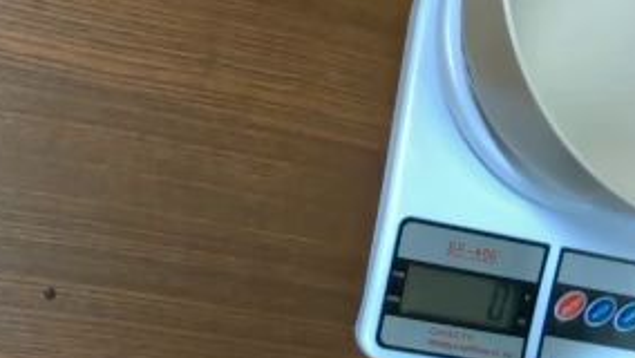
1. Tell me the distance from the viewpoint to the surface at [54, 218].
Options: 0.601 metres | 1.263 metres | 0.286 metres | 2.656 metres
0.286 metres
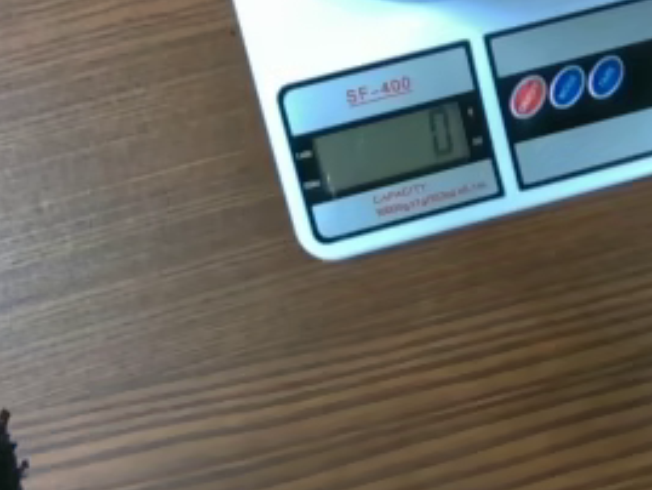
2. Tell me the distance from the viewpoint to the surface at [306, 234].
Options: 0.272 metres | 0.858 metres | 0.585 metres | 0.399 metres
0.272 metres
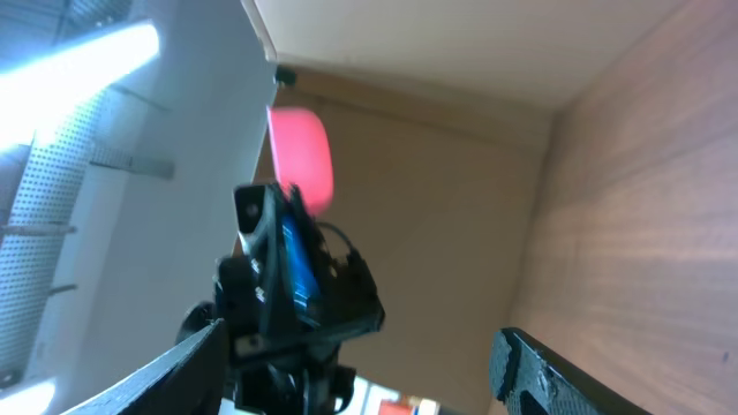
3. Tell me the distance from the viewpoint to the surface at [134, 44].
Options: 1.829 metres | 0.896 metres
1.829 metres
